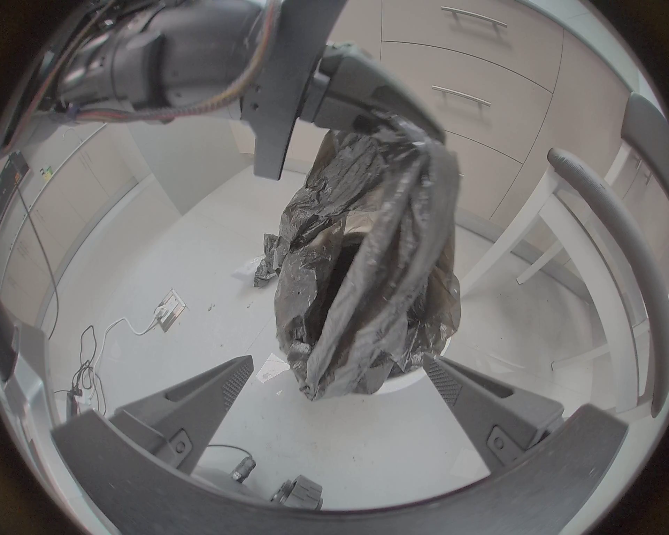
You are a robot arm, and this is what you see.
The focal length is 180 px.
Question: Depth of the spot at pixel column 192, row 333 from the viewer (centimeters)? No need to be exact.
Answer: Around 43 centimeters

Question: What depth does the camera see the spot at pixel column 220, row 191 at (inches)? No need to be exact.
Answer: Around 33 inches

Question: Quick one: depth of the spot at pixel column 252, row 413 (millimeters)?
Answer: Around 326 millimeters

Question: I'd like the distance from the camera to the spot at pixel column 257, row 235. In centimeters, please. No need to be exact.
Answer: Around 63 centimeters

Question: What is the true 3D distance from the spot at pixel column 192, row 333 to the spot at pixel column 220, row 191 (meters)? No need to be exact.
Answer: Around 0.76 meters

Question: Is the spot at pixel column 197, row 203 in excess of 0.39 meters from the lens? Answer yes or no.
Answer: Yes

